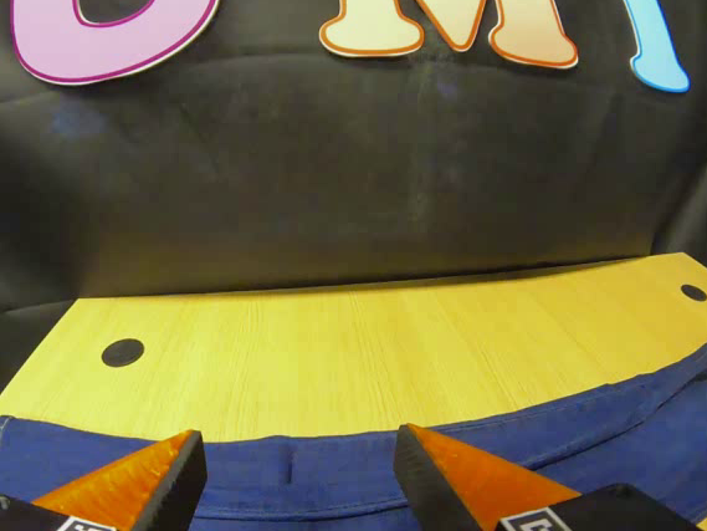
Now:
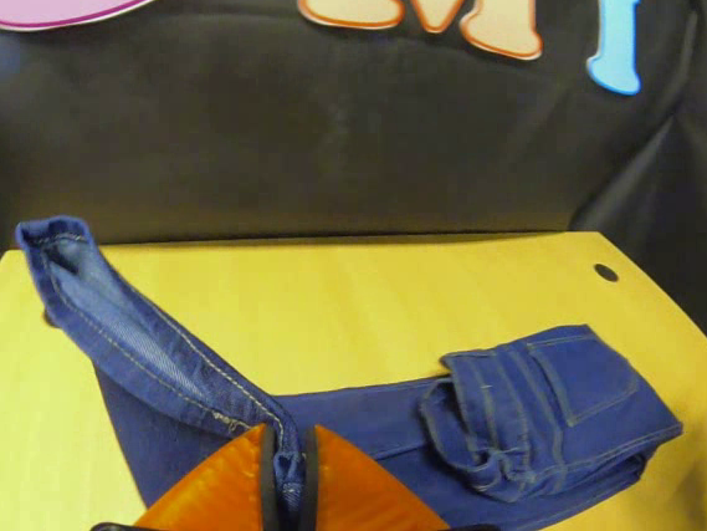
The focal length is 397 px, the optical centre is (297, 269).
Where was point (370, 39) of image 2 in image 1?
[399, 65]
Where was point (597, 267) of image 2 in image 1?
[683, 288]
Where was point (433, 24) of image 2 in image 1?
[459, 42]
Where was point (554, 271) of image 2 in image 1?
[639, 296]
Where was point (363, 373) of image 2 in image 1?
[424, 418]
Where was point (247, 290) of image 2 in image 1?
[308, 335]
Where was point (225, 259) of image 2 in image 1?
[289, 305]
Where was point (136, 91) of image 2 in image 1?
[183, 140]
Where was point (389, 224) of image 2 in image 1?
[459, 262]
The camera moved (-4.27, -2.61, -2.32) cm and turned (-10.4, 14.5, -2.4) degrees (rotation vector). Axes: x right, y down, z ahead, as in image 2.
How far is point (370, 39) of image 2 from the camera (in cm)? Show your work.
Same point in image 1: (399, 65)
Lens distortion: too large to triangulate
Depth ≈ 34.8 cm
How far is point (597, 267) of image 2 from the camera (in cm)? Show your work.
Same point in image 1: (683, 288)
Lens distortion: too large to triangulate
Depth ≈ 54.9 cm
